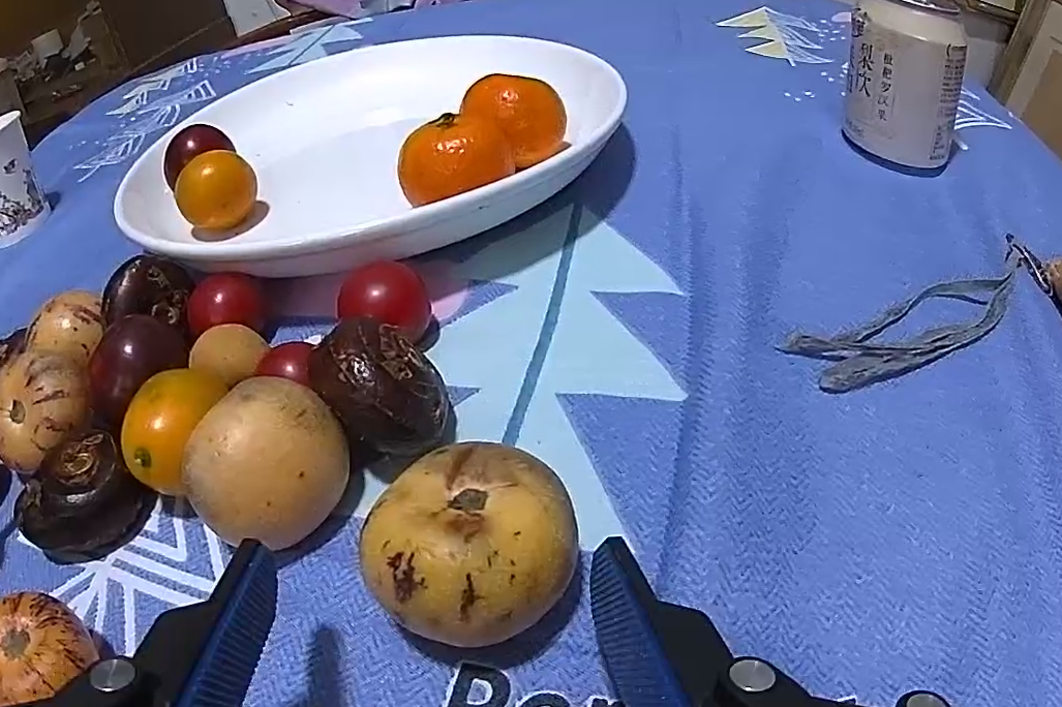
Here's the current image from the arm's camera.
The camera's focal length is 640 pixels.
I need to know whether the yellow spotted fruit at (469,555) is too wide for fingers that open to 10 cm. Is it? No.
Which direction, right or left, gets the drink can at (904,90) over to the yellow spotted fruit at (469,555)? Left.
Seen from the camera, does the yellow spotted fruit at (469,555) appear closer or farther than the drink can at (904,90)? Closer.
